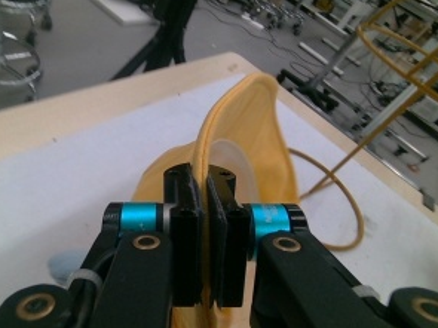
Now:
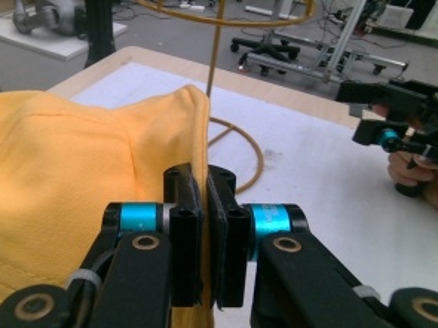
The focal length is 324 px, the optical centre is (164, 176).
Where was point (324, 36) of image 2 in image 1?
[363, 101]
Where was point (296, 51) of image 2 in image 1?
[334, 104]
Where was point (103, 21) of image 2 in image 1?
[185, 7]
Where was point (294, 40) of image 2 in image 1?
[336, 94]
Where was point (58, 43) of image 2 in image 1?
[119, 5]
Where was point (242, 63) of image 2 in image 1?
hidden
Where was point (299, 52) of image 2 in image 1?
[336, 107]
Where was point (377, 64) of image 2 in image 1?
[401, 147]
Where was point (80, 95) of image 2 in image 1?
[201, 90]
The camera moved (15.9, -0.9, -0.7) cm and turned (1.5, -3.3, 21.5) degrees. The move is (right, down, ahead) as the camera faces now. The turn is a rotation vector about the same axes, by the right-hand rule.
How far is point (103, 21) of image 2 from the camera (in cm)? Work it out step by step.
In image 1: (185, 7)
Lens distortion: small
Without the rotation = (185, 7) rotated by (-1.5, 3.3, -21.5) degrees = (142, 18)
Shift in x = 142 - 103 = 39 px
Pixels from centre = 142 - 164 = -22 px
Depth = (focal length * move right - pixels from centre * move ahead) / shift = (324 * 15.9 - (-22) * (-0.7)) / 39 = (5151.6 - 15.4) / 39 = 5136.2 / 39 = 131.7 cm
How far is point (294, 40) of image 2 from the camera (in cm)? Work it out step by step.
In image 1: (336, 94)
Lens distortion: small
Without the rotation = (336, 94) rotated by (-1.5, 3.3, -21.5) degrees = (317, 39)
Shift in x = 317 - 294 = 23 px
Pixels from centre = 317 - 164 = 153 px
Depth = (focal length * move right - pixels from centre * move ahead) / shift = (324 * 15.9 - 153 * (-0.7)) / 23 = (5151.6 - (-107.1)) / 23 = 5258.7 / 23 = 228.6 cm
